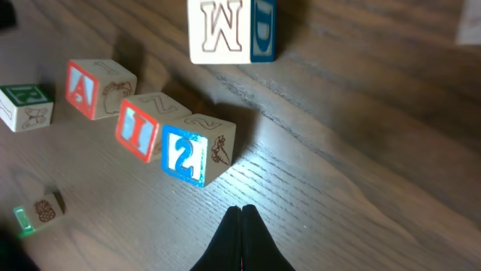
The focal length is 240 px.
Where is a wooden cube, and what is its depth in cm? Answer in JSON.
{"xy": [83, 89], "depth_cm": 15.4}
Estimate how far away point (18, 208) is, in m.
0.264
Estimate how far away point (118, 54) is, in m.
0.174
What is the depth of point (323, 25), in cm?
11.0
